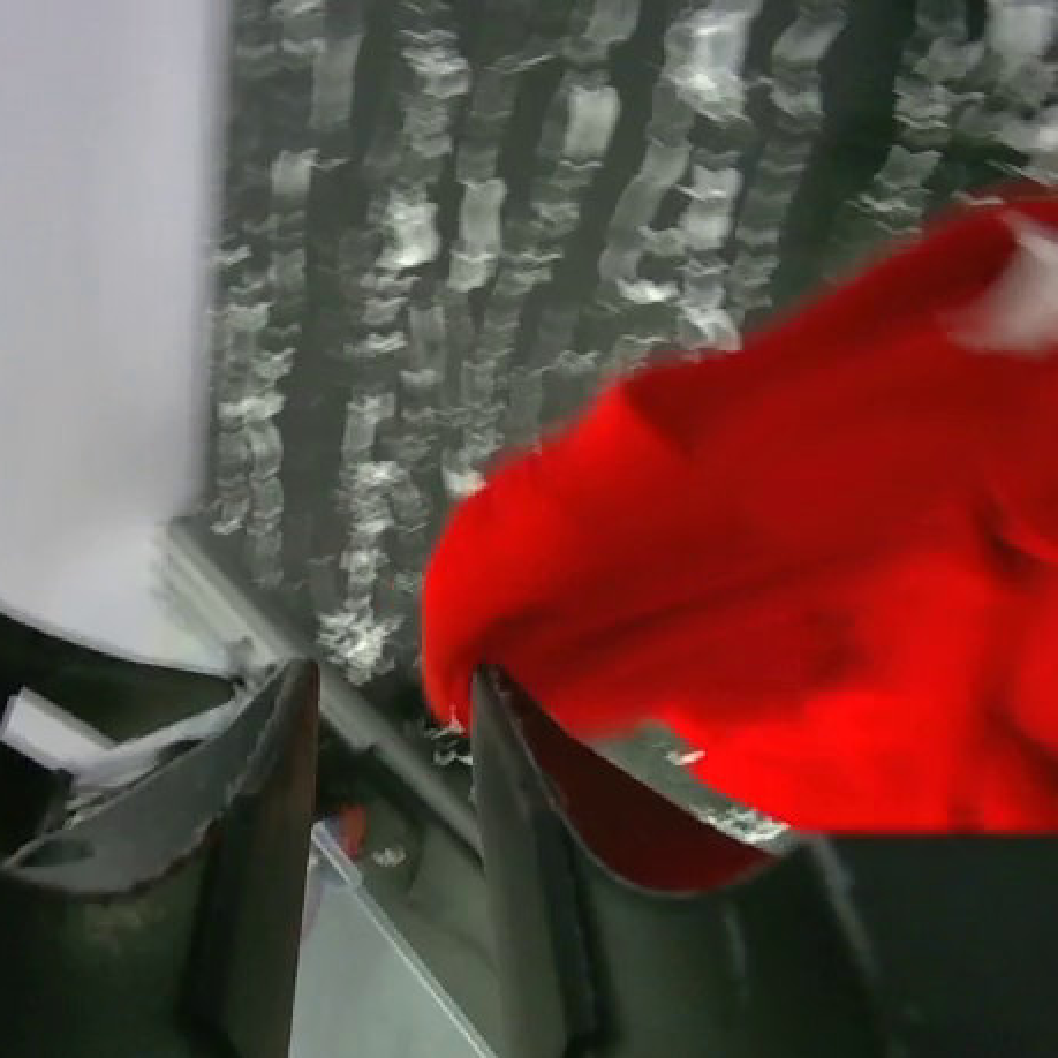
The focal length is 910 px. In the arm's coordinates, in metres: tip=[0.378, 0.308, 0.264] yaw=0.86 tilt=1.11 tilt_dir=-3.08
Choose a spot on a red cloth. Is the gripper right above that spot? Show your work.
Red cloth: at (950, 593)
Spot straight below the gripper: (1007, 546)
Gap right in the image ≈ 0.014 m (measured in the arm's xy plane; from this camera angle, the point appears left of the landing spot)
Gap up in the image ≈ -0.004 m
Image right, in the arm's axes = (cos(yaw), sin(yaw)) = (cos(0.86), sin(0.86)) = (0.652, 0.758)
Image up, in the arm's axes = (-sin(yaw), cos(yaw)) = (-0.758, 0.652)
Move = gap right × image right + gap up × image up = 0.014 × (0.652, 0.758) + (-0.004) × (-0.758, 0.652) = (0.012, 0.008) m
Goal = tip + move = (0.378, 0.308) + (0.012, 0.008) = (0.390, 0.316) m
Distance to move = √(0.012² + 0.008²) = 0.014 m
Lined up (within 0.02 m)? 0.014 < 0.02, so yes
